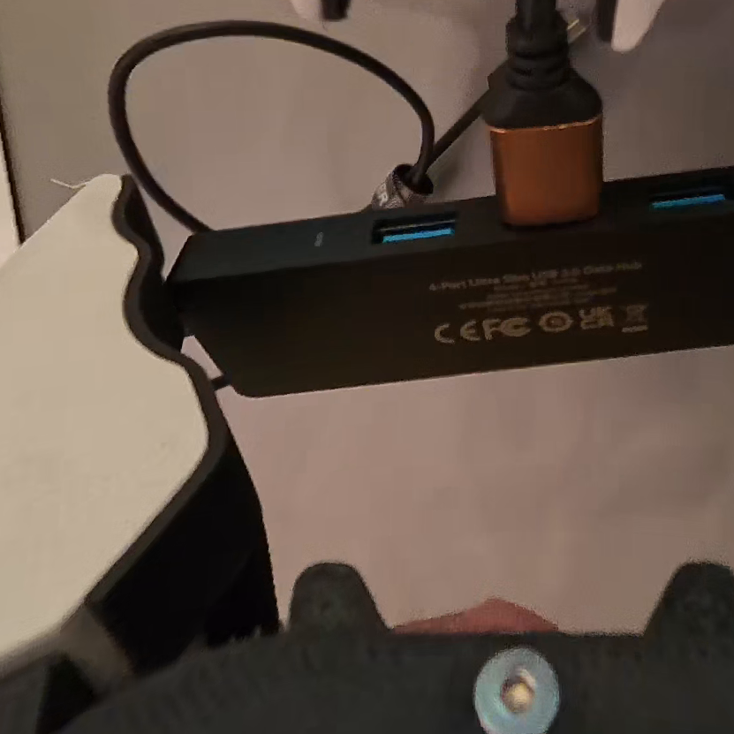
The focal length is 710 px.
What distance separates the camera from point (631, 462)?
26.1 centimetres

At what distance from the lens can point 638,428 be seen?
0.256 m

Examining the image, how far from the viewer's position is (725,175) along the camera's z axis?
0.091 m

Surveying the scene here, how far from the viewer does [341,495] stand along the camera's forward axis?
0.316 metres

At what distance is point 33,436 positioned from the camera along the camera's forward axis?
0.274 feet

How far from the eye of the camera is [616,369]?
251 mm

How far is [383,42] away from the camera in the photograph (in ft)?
0.792

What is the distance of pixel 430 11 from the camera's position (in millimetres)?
231

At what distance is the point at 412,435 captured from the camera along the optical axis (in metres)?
0.294
